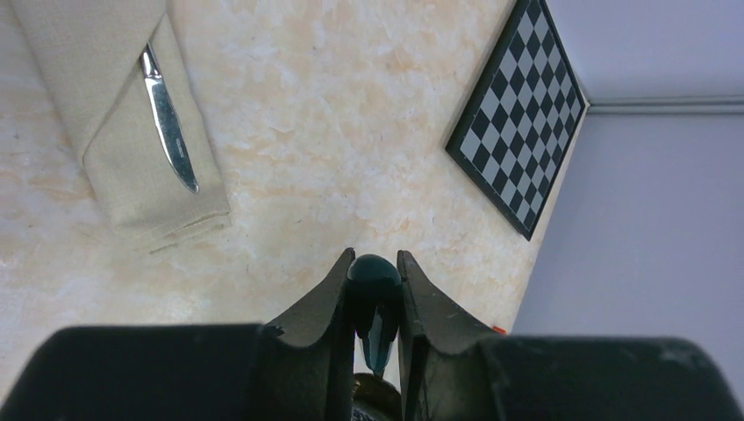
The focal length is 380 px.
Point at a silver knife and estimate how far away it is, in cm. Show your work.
Location: (163, 111)
Edges: (144, 50), (188, 189)
Size in the image = √((188 − 144)² + (189 − 50)²) = 146 px
Actual size ≈ 10.6 cm
Distance from the camera = focal length × actual size / size in the image = 380 × 10.6 / 146 = 27.6 cm
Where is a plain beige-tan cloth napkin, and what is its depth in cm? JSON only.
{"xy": [89, 35], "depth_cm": 24.4}
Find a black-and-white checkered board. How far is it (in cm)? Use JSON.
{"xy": [515, 129], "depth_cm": 61.6}
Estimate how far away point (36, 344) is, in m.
0.28
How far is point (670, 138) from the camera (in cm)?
76.7
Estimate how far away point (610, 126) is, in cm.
85.4
